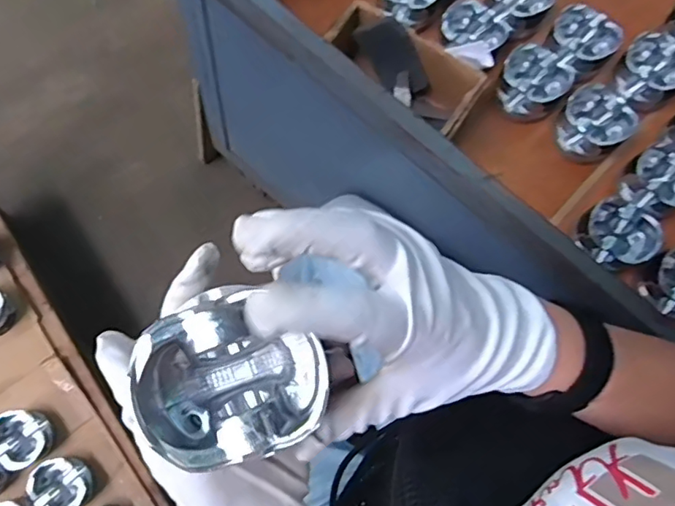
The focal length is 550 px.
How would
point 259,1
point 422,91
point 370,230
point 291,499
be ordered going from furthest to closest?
point 422,91 → point 259,1 → point 291,499 → point 370,230

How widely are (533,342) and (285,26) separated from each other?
39.4 cm

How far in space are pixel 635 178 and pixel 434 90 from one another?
27.0cm

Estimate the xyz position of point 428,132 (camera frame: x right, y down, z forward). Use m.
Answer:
(0.080, -0.107, 0.521)

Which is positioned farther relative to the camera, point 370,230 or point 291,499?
point 291,499

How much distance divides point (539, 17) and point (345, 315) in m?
0.69

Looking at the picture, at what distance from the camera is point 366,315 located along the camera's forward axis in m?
0.23

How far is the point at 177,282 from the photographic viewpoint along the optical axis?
270 mm

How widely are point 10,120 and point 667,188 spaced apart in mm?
1247

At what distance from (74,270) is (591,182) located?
92.4 centimetres

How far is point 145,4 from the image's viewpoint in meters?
1.37

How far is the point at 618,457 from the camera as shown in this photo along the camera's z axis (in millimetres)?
274

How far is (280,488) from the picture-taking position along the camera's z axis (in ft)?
0.92

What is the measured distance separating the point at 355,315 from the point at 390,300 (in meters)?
0.02

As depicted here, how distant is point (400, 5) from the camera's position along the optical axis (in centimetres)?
77.8

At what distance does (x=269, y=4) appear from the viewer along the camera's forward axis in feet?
1.79

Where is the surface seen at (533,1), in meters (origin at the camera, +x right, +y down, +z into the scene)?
(0.259, -0.335, 0.800)

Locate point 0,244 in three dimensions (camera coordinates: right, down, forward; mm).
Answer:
(-595, -14, 922)

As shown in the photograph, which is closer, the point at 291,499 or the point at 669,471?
the point at 669,471

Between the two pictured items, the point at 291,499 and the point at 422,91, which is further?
the point at 422,91

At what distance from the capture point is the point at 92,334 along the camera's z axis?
1.05 metres

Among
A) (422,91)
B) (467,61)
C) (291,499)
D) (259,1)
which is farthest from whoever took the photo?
(422,91)

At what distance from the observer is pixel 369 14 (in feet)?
2.34
